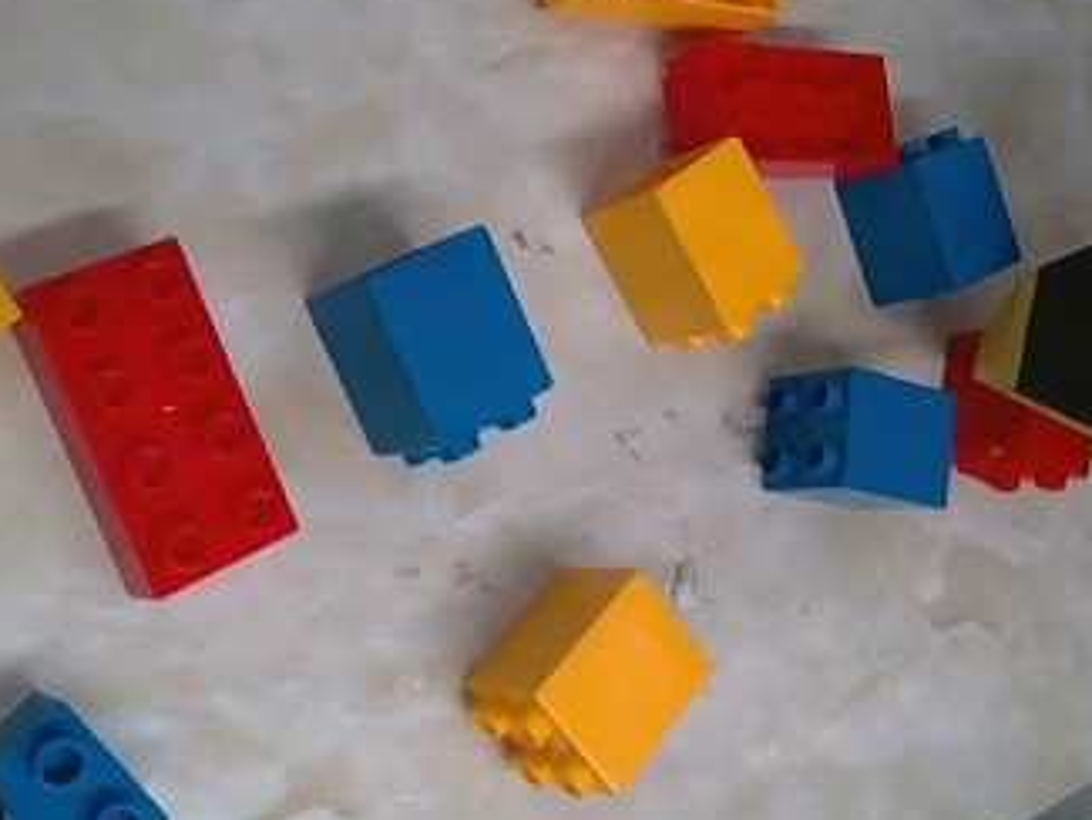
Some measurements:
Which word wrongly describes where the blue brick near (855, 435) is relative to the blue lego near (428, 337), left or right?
Left
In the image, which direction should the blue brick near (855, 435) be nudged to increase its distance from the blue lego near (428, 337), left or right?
Right
